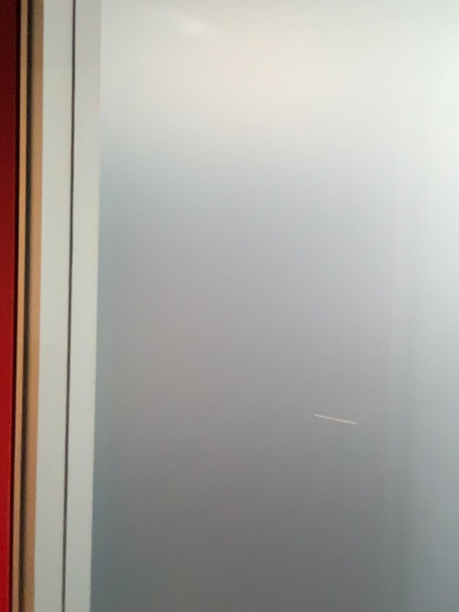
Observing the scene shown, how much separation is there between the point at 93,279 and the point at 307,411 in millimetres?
267

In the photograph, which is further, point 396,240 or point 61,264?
point 61,264

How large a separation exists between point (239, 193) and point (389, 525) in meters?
0.32

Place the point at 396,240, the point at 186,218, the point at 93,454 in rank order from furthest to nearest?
the point at 93,454 → the point at 186,218 → the point at 396,240

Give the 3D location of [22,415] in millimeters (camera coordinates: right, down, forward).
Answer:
(-201, 105, 733)

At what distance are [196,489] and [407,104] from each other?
41cm

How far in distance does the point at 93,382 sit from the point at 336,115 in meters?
0.38

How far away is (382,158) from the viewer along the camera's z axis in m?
0.65

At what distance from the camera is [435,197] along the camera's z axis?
628 millimetres

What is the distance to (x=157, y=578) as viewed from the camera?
80 centimetres

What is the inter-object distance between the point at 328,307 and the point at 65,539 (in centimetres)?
38

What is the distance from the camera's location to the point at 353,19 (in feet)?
2.12

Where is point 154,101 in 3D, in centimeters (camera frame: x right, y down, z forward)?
(-8, -21, 75)

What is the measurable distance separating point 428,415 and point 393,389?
0.03m

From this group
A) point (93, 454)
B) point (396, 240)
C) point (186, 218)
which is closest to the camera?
point (396, 240)

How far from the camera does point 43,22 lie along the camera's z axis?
27.2 inches

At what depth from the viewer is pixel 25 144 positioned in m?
0.70

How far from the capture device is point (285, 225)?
0.69 meters

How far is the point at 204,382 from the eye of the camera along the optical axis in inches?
29.5

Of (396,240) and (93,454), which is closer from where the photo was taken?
(396,240)

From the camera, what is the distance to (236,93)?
706mm

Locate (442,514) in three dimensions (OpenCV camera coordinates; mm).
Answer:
(176, 171, 648)
